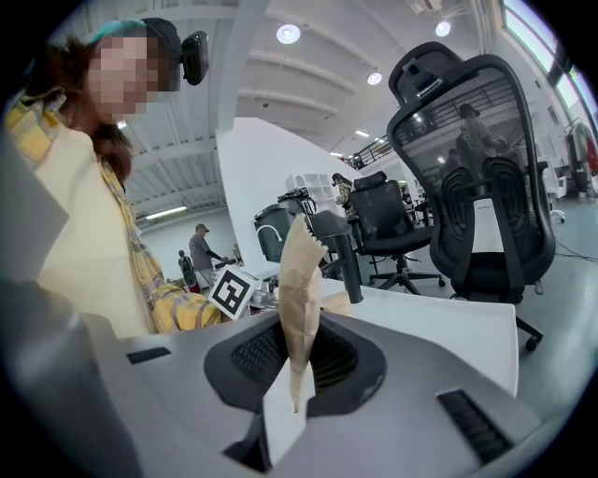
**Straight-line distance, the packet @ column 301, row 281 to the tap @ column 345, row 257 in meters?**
~0.28 m

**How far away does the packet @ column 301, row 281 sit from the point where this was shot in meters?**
~0.08 m

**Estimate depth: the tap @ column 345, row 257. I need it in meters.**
~0.33 m

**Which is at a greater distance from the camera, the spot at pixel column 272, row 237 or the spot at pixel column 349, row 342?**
The spot at pixel column 272, row 237

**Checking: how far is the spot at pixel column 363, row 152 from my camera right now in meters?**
~4.99 m

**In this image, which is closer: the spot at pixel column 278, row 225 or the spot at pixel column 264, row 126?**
The spot at pixel column 278, row 225

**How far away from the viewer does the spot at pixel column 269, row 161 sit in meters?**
~2.63 m

